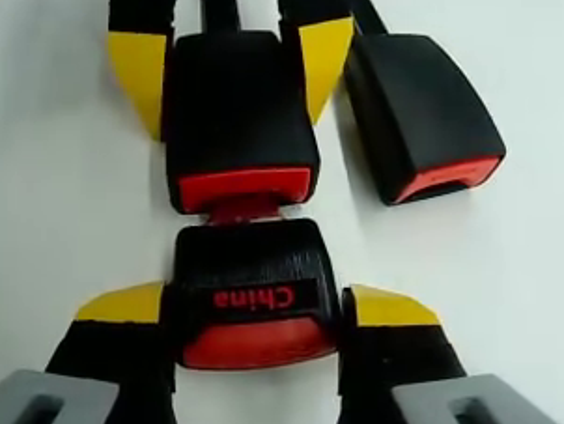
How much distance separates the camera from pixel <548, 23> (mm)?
About 237 millimeters
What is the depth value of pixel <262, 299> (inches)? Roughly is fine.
About 5 inches
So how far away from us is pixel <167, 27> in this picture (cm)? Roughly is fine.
About 11 centimeters
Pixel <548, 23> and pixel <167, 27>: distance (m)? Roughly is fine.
About 0.29 meters
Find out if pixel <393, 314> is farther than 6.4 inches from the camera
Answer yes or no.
No
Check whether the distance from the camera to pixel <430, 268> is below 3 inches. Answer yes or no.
No
